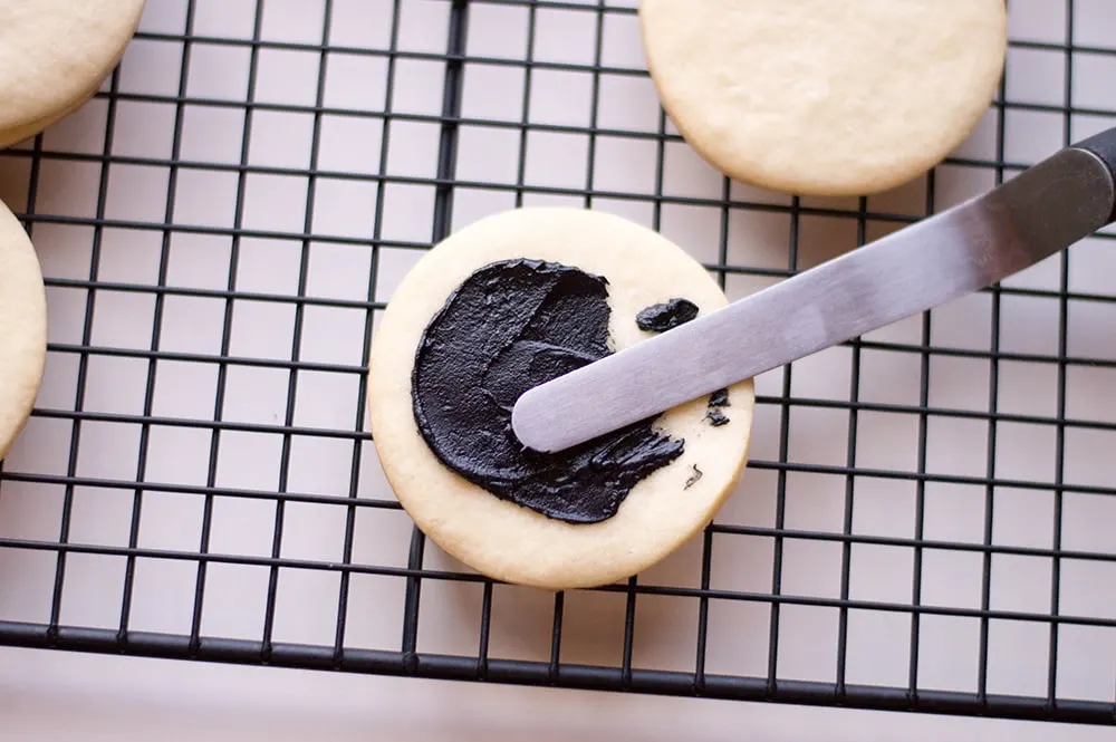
Can you tell how far the round sugar cookie near (519,345) is from the camera? A rough figure will do. Say it as you would aloud. -> twelve inches
Q: distance between the round sugar cookie near (519,345) and pixel (825,244)? A rough figure will do. Say it as you would aloud. -> three inches
If I'm looking through this camera, how far away is pixel (463,34)? A rough figure will do. Say it as you would aloud. -> fourteen inches
